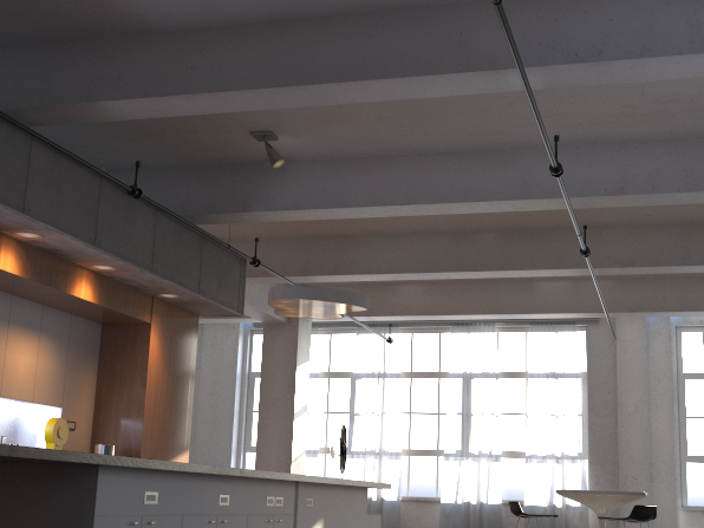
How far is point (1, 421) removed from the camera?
30.9 ft

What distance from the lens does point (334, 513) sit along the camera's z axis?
9.22m

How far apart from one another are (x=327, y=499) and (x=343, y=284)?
702 centimetres

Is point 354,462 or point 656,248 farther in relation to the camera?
point 354,462

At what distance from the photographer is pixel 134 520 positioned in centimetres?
580

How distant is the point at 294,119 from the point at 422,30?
2435 millimetres

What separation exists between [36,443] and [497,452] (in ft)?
30.2

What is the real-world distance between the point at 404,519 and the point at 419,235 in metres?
6.73

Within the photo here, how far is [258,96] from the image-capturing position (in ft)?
23.6

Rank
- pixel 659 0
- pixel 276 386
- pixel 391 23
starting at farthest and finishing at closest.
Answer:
pixel 276 386, pixel 391 23, pixel 659 0

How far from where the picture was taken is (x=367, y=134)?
932 cm

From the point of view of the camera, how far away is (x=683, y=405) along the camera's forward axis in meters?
16.9

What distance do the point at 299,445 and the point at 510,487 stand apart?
12.7 feet

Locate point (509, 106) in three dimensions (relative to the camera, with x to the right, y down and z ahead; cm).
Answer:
(129, -129, 856)

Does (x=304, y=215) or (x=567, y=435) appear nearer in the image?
(x=304, y=215)

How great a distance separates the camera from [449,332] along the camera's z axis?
1815 cm

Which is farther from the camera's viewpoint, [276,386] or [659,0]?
[276,386]

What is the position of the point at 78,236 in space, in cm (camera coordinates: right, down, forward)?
(-217, -22, 834)

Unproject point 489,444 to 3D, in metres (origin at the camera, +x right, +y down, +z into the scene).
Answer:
(2.28, 2.99, 17.35)

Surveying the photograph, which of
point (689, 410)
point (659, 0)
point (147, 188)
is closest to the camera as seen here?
point (659, 0)

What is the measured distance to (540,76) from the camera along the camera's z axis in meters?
6.68

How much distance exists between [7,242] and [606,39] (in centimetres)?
482

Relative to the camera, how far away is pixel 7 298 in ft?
30.0
